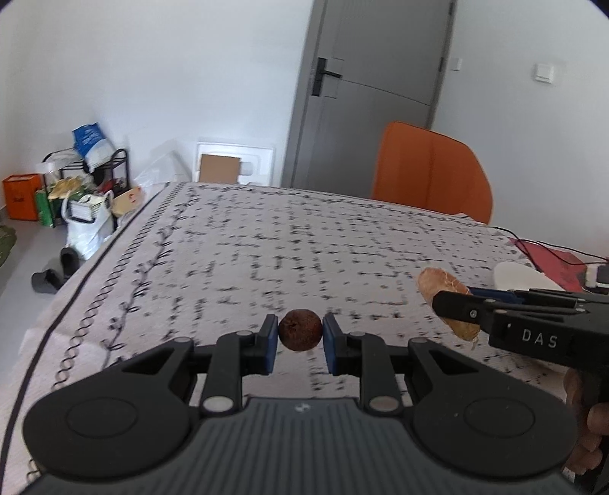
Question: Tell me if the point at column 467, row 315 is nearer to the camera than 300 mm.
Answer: Yep

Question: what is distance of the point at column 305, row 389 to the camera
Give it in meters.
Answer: ~0.181 m

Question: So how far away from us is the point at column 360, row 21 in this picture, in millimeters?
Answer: ~1186 mm

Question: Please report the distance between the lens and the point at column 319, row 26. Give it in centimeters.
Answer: ~119.3 cm

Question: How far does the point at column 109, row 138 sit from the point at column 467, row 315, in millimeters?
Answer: ~1977 mm

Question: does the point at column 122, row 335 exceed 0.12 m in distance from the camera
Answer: Yep

